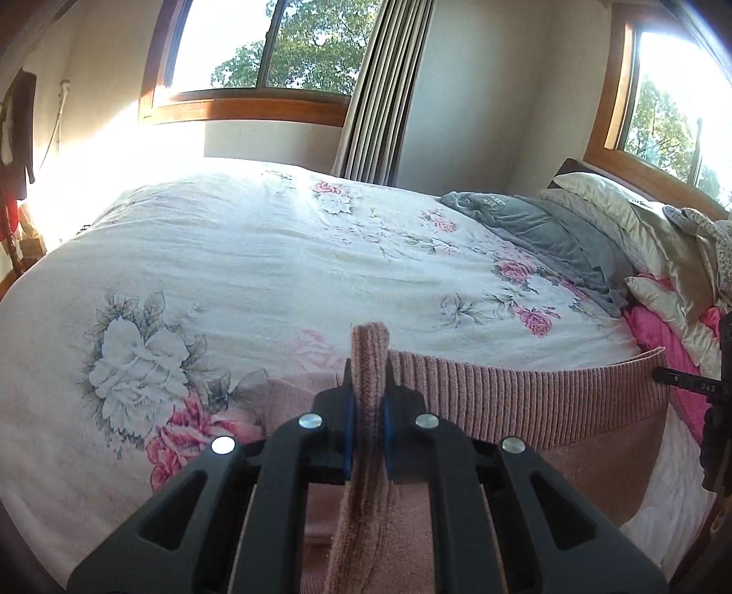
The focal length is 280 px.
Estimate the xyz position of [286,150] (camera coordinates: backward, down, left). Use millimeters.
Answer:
(-1451, -900, 479)

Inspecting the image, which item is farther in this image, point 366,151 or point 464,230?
point 366,151

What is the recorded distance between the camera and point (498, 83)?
131.5 cm

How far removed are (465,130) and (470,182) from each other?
381 millimetres

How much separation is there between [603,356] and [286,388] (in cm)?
59.2

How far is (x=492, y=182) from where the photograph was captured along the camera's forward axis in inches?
70.44

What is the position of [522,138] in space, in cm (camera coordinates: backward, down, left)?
(-159.3, -121.0, -114.9)

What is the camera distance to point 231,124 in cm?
128.1

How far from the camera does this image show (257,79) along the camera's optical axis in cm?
121.3

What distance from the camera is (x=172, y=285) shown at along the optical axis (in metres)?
0.32

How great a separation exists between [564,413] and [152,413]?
14.02 inches

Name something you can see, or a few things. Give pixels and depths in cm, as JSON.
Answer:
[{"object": "striped curtain", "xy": [384, 92], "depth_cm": 121.5}, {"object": "pink knitted sweater", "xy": [526, 402], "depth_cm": 15.9}, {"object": "grey blanket", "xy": [549, 233], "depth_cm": 83.6}, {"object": "white floral bedspread", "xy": [275, 256], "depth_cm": 44.9}]

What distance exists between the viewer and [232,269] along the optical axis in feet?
1.28

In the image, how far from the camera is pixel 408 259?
59.5 centimetres

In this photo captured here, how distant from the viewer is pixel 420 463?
6.8 centimetres

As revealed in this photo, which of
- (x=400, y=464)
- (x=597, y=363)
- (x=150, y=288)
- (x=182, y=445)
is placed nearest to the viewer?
(x=400, y=464)

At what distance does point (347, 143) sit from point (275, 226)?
1092 millimetres

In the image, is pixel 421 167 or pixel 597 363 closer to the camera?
pixel 597 363
